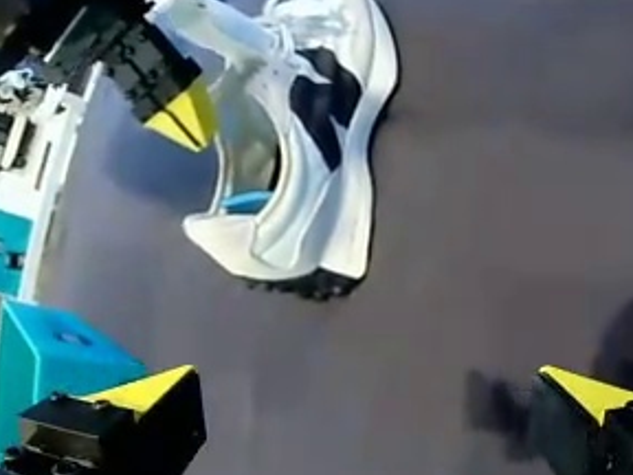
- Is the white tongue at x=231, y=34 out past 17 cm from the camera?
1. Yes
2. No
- 1. Yes
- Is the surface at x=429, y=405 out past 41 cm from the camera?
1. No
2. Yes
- 1. No
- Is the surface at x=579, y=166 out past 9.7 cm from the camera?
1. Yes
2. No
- 1. Yes
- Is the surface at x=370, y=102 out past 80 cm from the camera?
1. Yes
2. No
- 2. No
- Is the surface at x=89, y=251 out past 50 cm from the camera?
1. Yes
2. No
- 1. Yes
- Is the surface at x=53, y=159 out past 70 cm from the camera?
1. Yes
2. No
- 1. Yes
